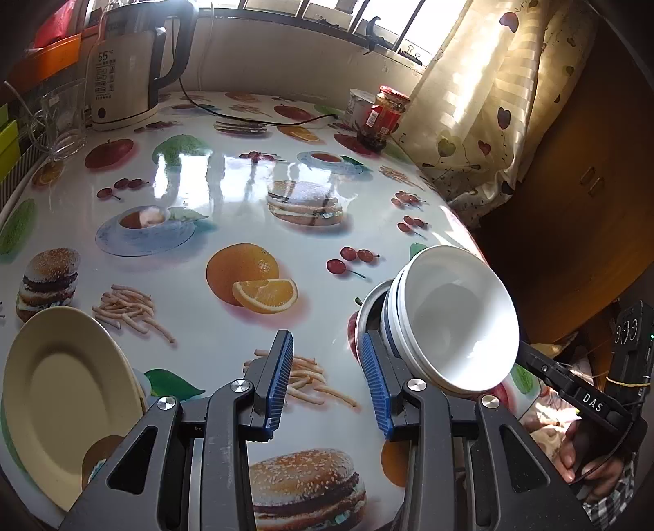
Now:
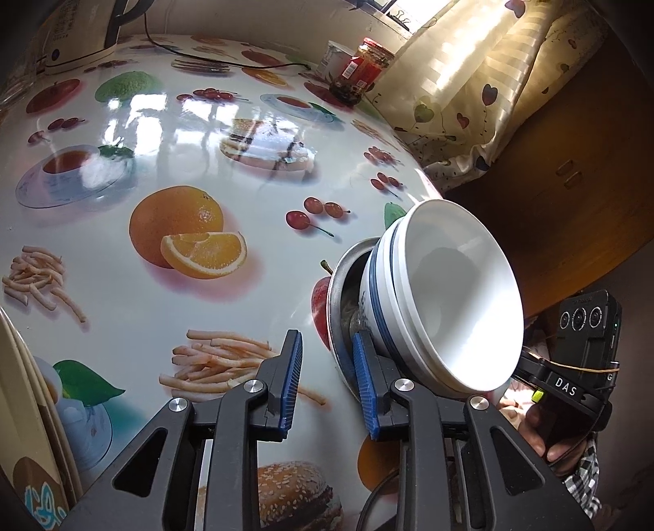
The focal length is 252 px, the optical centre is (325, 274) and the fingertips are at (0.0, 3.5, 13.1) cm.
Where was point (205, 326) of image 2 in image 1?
[268, 347]
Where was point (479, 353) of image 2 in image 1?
[480, 365]
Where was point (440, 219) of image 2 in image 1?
[444, 260]
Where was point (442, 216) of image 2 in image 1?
[445, 258]
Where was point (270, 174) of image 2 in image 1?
[311, 229]
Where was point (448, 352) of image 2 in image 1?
[455, 366]
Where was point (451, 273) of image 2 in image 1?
[457, 302]
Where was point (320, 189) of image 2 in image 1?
[353, 238]
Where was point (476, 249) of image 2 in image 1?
[477, 282]
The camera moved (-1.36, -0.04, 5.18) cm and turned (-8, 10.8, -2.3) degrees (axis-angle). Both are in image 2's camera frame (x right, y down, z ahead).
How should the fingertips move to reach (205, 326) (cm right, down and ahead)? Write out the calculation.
Match in image 1: (268, 347)
Lens distortion: large, but it mostly cancels out here
Corrected for the turn = (268, 347) rotated by (8, -10.8, 2.3) degrees = (215, 310)
Shift in y = 310 - 326 = -16 px
Pixels from centre = 310 - 274 = 36 px
Depth = (focal length * move down - pixels from centre * move ahead) / shift = (252 * (-0.04) - 36 * 5.18) / (-16) = (-10.08 - 186.48) / (-16) = -196.56 / (-16) = 12.3 cm
Right of the camera: about -6.5 cm
Down from the camera: about 2.8 cm
Offset = (right, down, depth) - fingertips = (-6.5, 2.8, 12.3) - (0.0, 3.5, 13.1) = (-6.5, -0.7, -0.8) cm
Between the fingers? no
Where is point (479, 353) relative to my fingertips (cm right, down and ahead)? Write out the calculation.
Match in image 1: (480, 365)
Lens distortion: too large to triangulate
Depth: about 13.7 cm
Right of the camera: about 10.1 cm
Down from the camera: about 5.2 cm
Offset = (right, down, depth) - fingertips = (10.1, 5.2, 13.7) - (0.0, 3.5, 13.1) = (10.1, 1.7, 0.6) cm
Between the fingers? no
